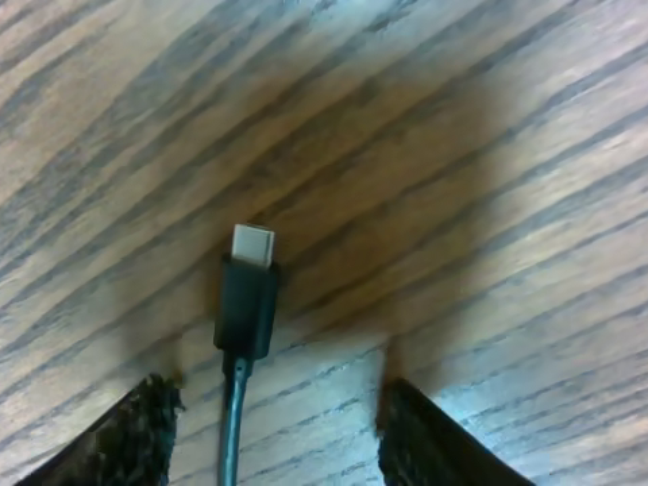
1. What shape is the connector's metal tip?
Roughly rectangular
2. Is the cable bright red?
No, the cable is black.
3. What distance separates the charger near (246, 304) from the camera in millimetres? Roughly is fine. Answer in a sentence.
From the lens, the charger near (246, 304) is about 87mm away.
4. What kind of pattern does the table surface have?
Woodgrain
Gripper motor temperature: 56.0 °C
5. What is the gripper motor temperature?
The gripper motor temperature is 56.0 °C.
